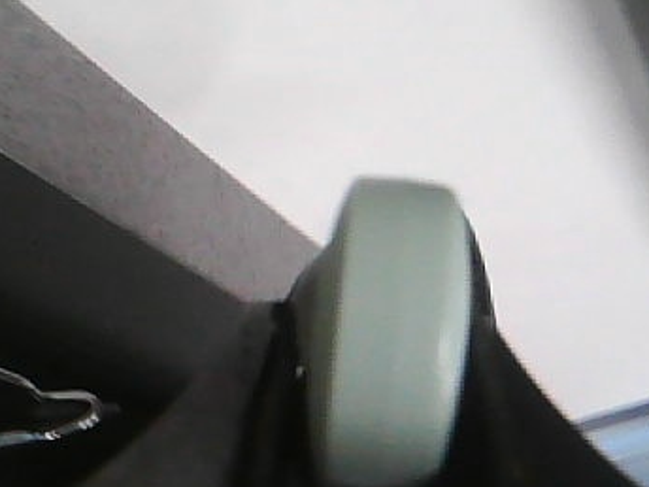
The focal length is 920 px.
Which is farther out, the point at (532, 155) or the point at (216, 4)? -> My answer is the point at (532, 155).
For this image, is the camera closer to the point at (553, 146) or not, when compared with the point at (542, 291)? -> yes
Determine whether the point at (153, 201) is positioned at a distance of less than 9.8 in from the camera. -> no
What's the range from the camera to the point at (219, 185)? (in inches) -> It's 24.8 in away.
Could you work out the distance between the point at (219, 185) and the point at (153, 201)? (in inches) -> Roughly 3.5 in in a straight line.
